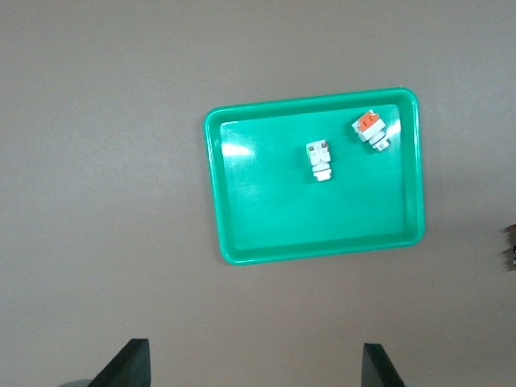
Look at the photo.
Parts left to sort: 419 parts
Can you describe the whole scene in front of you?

A green rectangular tray with rounded corners sits on a plain greyish-brown surface. Inside it are two small, mostly white plastic parts, one of them with an orange section. Two dark gripper fingers show at the bottom edge, and part of a dark object is visible at the right edge.

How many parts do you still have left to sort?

I have 419 parts left to sort.

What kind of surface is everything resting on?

A plain, greyish-brown flat surface.

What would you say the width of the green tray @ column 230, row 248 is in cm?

It's about 34.0 centimeters across.

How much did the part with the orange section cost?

Can't tell from the photo.

